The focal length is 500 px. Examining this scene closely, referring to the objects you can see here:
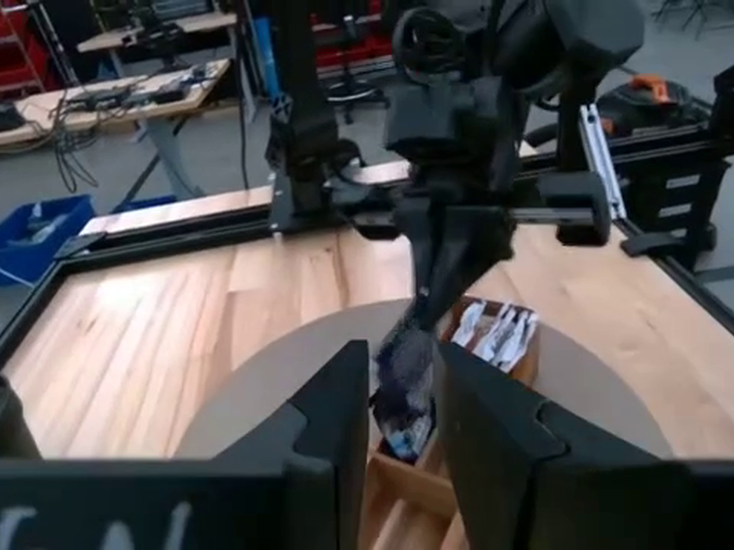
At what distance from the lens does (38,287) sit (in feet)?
2.131

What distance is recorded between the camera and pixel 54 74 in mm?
3925

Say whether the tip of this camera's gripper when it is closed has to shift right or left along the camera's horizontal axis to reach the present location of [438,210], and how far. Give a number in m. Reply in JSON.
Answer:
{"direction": "right", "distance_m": 0.038}

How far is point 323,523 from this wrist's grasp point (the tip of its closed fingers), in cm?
6.0

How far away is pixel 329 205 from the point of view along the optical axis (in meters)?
0.688

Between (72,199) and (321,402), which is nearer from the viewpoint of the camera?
(321,402)

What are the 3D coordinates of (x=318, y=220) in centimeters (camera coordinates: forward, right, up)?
(68.0, -6.7, 7.4)

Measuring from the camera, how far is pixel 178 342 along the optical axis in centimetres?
53.3

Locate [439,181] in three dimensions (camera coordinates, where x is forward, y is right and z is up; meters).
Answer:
(0.321, 0.047, 0.061)

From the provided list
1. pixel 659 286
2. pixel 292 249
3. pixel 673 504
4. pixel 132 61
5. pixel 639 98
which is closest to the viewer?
pixel 673 504

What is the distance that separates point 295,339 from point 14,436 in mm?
246

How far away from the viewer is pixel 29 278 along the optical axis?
93.11 inches

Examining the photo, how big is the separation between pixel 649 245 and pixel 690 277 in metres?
0.057

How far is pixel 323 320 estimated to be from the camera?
0.527m

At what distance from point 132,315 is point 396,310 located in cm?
32.0

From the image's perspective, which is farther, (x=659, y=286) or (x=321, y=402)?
(x=659, y=286)

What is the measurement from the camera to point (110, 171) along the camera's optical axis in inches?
130.58

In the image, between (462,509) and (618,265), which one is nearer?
(462,509)

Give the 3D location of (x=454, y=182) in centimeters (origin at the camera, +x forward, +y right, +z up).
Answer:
(31.7, 5.6, 5.9)

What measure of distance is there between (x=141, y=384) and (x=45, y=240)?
2.304 m

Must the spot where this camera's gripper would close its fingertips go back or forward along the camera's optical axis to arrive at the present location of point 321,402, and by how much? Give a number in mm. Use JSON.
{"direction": "back", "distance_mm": 35}

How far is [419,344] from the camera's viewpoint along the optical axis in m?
0.319

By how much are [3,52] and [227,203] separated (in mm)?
4074

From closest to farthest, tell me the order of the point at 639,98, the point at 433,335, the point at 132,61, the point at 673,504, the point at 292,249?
the point at 673,504
the point at 433,335
the point at 292,249
the point at 639,98
the point at 132,61

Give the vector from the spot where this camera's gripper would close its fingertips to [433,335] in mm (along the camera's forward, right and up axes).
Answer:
(208, 34, -19)

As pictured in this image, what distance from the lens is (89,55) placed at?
12.295ft

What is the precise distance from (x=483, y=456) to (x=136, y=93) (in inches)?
85.78
